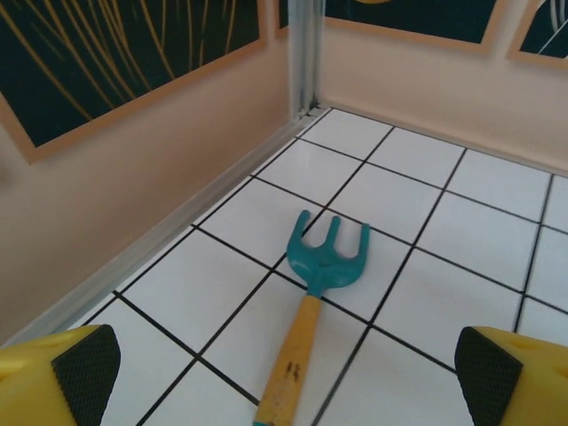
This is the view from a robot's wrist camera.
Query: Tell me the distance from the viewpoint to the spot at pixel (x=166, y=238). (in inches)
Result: 14.4
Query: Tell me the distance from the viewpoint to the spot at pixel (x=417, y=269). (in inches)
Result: 12.8
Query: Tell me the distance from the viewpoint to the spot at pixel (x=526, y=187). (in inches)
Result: 15.7
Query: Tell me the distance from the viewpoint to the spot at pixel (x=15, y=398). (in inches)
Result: 2.4
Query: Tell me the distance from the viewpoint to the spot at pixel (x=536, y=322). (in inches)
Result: 11.2
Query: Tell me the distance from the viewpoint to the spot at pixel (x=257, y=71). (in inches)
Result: 19.1
